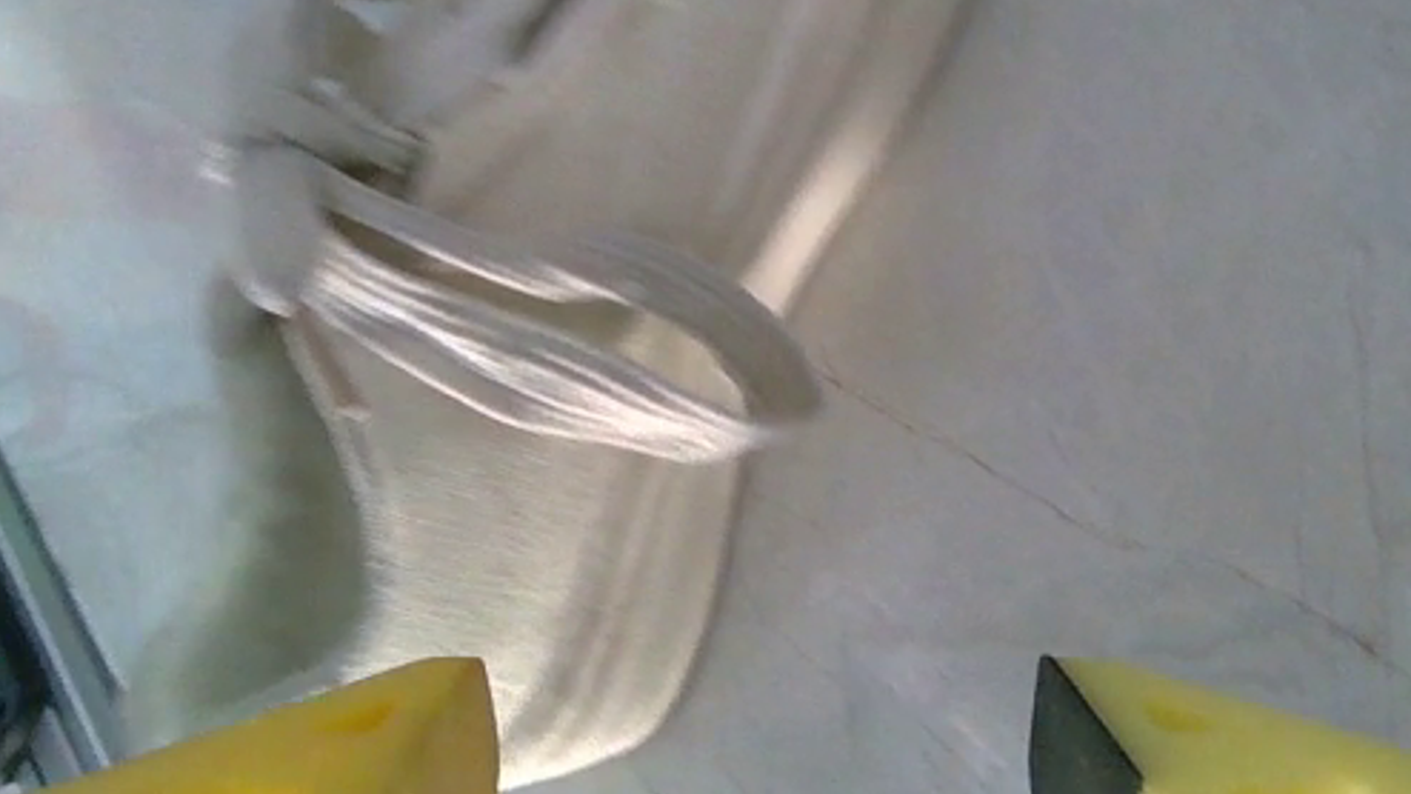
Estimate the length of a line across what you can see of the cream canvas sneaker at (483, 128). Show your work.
True size ≈ 10.1 cm
Endpoints: (273, 51), (819, 253)
Size in pixels = √((819 − 273)² + (253 − 51)²) = 582 px
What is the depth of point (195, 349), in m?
0.347
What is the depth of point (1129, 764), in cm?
7.2
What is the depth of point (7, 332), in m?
0.429
